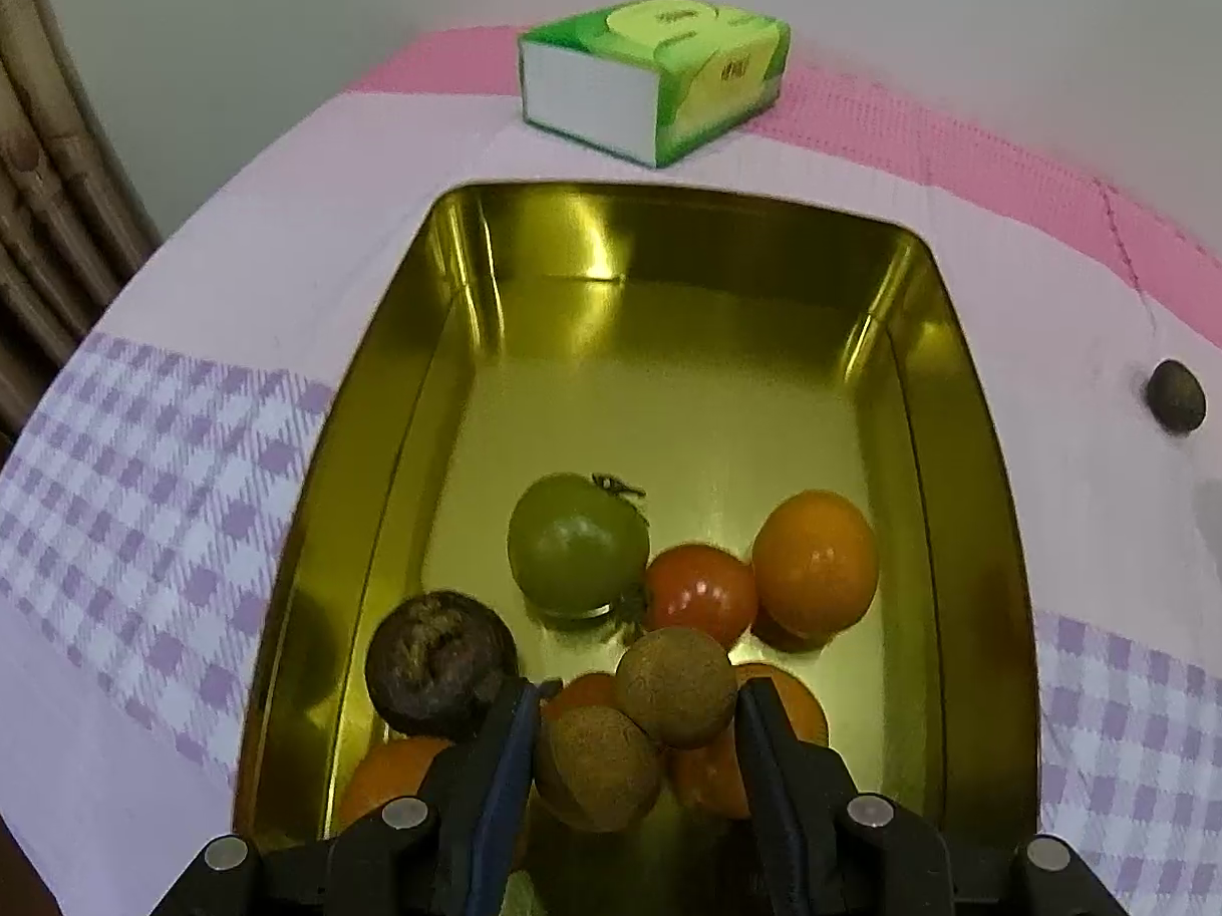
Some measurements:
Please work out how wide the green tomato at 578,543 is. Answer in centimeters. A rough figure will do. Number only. 4
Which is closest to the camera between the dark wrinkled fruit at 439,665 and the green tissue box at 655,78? dark wrinkled fruit
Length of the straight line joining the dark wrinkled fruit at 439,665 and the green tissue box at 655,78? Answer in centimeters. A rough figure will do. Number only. 26
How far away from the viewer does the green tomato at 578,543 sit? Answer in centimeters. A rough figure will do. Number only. 15
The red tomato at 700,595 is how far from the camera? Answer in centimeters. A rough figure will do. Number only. 15
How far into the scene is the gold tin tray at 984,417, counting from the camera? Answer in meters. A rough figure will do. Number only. 0.15
